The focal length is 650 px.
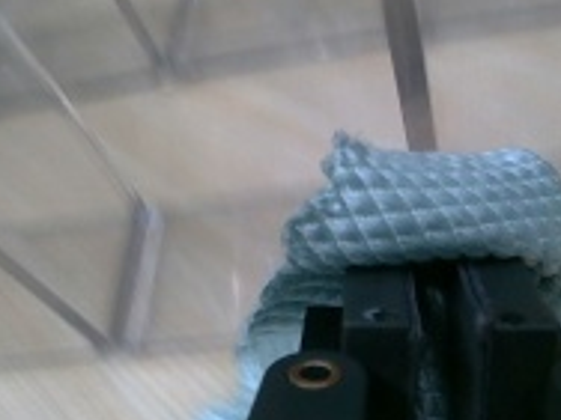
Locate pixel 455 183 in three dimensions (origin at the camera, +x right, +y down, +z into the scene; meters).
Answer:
(0.026, -0.004, 0.093)

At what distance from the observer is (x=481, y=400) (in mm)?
72

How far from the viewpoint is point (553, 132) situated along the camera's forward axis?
0.167 meters

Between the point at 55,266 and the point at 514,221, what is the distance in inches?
5.28

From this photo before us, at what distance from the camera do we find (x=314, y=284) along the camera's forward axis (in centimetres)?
9.9

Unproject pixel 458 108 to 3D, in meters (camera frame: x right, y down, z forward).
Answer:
(0.051, -0.029, 0.181)

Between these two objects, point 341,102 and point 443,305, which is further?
point 341,102

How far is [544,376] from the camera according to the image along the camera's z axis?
0.071 m

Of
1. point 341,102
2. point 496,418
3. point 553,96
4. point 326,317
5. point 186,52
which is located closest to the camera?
point 496,418

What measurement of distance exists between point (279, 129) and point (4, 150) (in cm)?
9.3

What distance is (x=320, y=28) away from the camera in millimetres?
219

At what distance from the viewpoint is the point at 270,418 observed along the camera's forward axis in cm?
6.4

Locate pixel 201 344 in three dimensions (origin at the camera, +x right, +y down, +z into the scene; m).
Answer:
(-0.018, 0.032, 0.156)

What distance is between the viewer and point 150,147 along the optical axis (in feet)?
0.670

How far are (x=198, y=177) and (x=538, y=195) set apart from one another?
11.7cm

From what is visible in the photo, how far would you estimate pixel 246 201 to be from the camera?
0.180 meters

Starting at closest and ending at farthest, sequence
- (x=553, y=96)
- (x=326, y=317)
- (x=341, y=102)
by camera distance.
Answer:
(x=326, y=317), (x=553, y=96), (x=341, y=102)

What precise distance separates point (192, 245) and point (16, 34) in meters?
0.141

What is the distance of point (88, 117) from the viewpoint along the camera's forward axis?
0.221m

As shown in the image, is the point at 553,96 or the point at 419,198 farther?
the point at 553,96

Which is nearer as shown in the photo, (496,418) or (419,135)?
(496,418)

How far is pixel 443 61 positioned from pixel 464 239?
0.119 m

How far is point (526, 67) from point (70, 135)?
144mm
